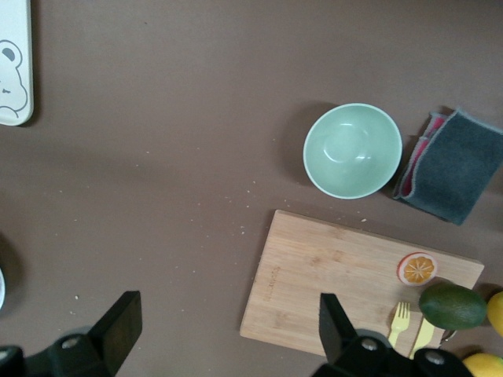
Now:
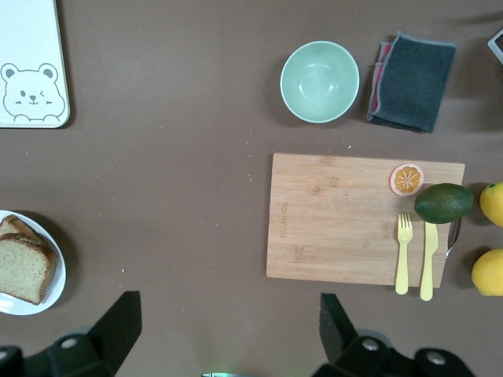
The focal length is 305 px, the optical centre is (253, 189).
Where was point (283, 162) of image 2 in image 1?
[285, 223]
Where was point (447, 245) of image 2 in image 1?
[440, 339]
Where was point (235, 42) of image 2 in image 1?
[258, 71]
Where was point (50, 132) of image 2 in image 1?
[5, 129]
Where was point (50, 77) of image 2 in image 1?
[12, 60]
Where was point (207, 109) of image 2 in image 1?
[208, 143]
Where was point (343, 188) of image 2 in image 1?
[345, 264]
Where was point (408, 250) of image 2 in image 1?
[398, 338]
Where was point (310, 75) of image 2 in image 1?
[340, 133]
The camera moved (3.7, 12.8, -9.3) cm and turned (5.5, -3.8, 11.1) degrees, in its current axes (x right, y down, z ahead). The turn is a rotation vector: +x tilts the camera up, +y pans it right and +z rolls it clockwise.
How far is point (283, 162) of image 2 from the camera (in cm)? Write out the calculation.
Match in image 1: (285, 223)
Lens distortion: small
With the camera's turn undone = (285, 223) rotated by (-5.5, 3.8, -11.1) degrees = (315, 244)
Parallax in y = 244 − 162 = 82 px
Pixels from centre = 244 − 189 = 55 px
Depth = (focal length × move down − pixels from centre × move ahead) ÷ parallax = (305 × 12.8 − 55 × (-9.3)) ÷ 82 = (3904 − (-511.5)) ÷ 82 = 4415.5 ÷ 82 = 53.8 cm
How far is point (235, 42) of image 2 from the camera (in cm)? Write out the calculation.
Match in image 1: (258, 71)
Lens distortion: small
With the camera's turn undone = (258, 71) rotated by (-5.5, 3.8, -11.1) degrees = (258, 103)
Parallax in y = 103 − 42 = 61 px
Pixels from centre = 103 − 189 = -86 px
Depth = (focal length × move down − pixels from centre × move ahead) ÷ parallax = (305 × 12.8 − (-86) × (-9.3)) ÷ 61 = (3904 − 799.8) ÷ 61 = 3104.2 ÷ 61 = 50.9 cm
